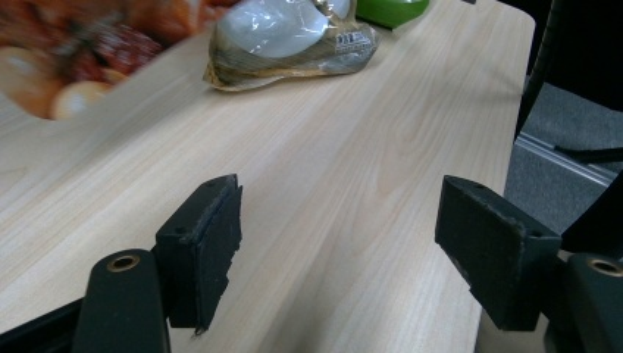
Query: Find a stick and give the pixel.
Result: can't see any stick
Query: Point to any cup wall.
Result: cup wall not found
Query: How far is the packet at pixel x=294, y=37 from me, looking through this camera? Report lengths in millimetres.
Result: approximately 223 millimeters
